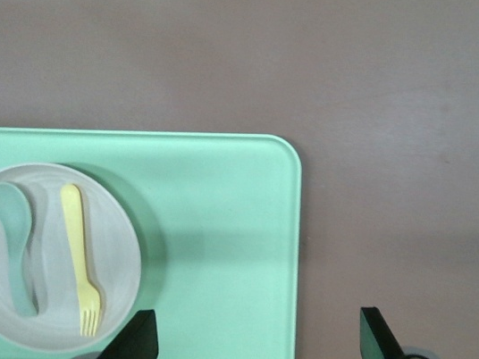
**To spot the muted-green spoon at (10, 201) near the beginning of an edge-to-edge sweep of the photo, should the sweep begin at the left or right edge?**
left

**Splitting the picture with one vertical line so the muted-green spoon at (10, 201) and the small pale-yellow plastic fork at (88, 295) land on different sides, which side gets the small pale-yellow plastic fork at (88, 295): left or right?**
right

**With x growing to the right, is centre_x minus the plate at (113, 254)'s x greater than zero?**
yes

**If the photo were read like a map with north at the top, which of the small pale-yellow plastic fork at (88, 295) or the muted-green spoon at (10, 201) would be further north?**
the muted-green spoon

